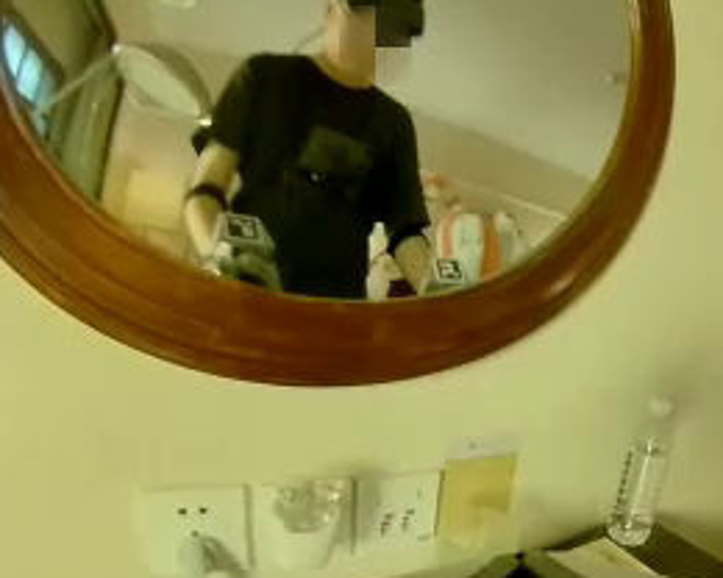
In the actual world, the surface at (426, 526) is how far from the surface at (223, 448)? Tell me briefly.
I'd say 22.7 cm.
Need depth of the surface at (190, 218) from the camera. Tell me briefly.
Depth: 34.0 cm.
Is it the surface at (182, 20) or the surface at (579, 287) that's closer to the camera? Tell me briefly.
The surface at (182, 20) is the nearer one.
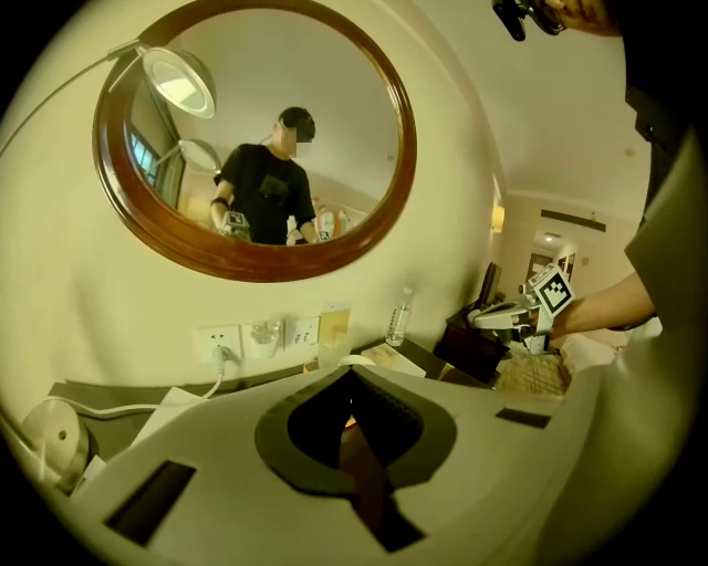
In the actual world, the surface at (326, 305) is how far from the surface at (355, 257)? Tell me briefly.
I'd say 14.8 cm.
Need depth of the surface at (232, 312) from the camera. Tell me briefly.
Depth: 29.6 cm.
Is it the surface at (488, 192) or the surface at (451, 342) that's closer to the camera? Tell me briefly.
The surface at (451, 342) is the nearer one.
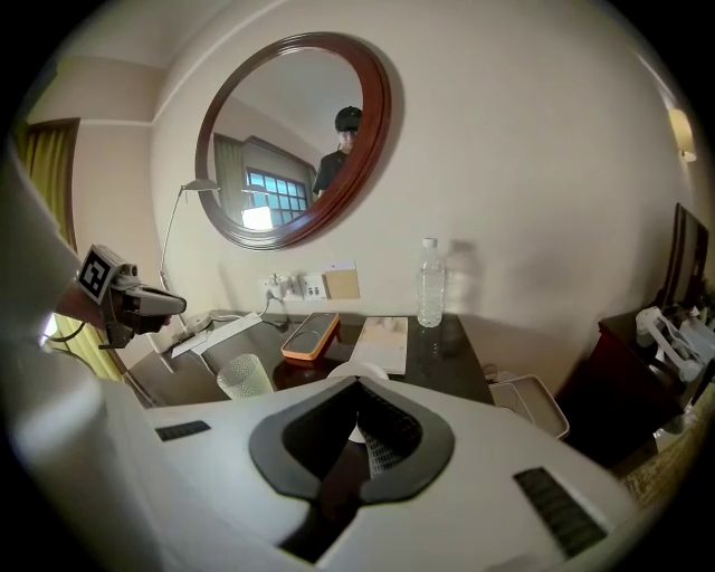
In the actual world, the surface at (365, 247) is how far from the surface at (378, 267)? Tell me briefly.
I'd say 6.6 cm.
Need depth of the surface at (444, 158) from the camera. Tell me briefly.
Depth: 31.9 cm.
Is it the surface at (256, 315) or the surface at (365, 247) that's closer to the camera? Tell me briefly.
The surface at (365, 247) is the nearer one.
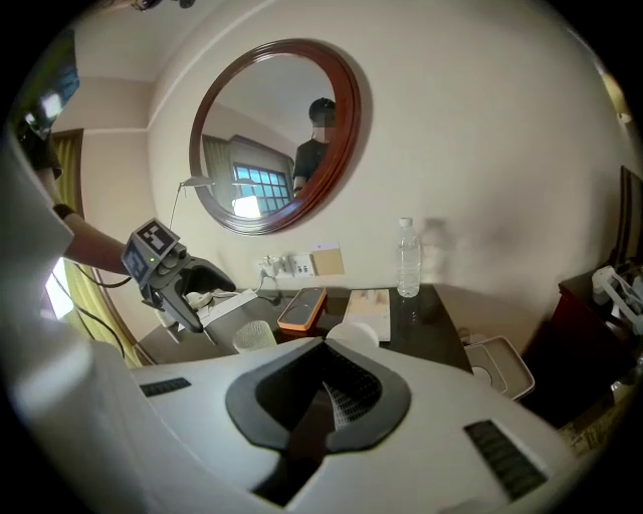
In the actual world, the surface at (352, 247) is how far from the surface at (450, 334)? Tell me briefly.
I'd say 35.2 cm.
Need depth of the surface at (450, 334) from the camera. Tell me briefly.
Depth: 24.6 cm.
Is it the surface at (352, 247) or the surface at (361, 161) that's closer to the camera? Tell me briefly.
The surface at (361, 161) is the nearer one.
